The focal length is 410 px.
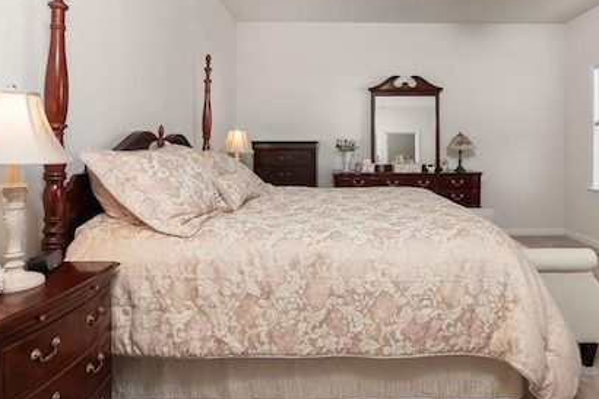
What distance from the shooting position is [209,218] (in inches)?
78.8

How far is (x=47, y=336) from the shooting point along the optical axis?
1.29 meters

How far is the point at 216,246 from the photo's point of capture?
5.62ft

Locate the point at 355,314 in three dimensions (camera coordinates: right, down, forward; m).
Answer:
(0.23, 0.45, 1.63)

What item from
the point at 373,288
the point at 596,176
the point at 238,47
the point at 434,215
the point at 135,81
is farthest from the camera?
the point at 238,47

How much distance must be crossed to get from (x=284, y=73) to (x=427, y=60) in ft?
5.93

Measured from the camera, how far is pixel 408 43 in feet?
16.3

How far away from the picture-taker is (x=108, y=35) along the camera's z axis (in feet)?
8.03

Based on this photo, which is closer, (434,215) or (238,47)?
(434,215)

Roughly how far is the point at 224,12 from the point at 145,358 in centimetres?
382

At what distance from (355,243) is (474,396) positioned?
847mm

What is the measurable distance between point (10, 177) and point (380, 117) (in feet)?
13.7

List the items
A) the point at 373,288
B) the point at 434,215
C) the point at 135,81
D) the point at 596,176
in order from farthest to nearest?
the point at 596,176 > the point at 135,81 > the point at 434,215 > the point at 373,288

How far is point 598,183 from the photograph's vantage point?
4.35 metres

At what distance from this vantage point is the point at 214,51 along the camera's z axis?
4252mm

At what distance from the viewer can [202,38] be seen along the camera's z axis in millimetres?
3914

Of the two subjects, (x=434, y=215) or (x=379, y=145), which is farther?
(x=379, y=145)

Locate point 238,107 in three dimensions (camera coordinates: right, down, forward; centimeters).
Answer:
(-73, -116, 526)

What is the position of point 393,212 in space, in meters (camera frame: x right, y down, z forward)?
(0.49, 0.06, 2.11)

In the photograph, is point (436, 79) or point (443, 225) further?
point (436, 79)

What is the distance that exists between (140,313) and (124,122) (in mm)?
1385

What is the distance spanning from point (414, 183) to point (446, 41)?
1865mm

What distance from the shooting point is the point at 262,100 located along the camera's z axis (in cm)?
522
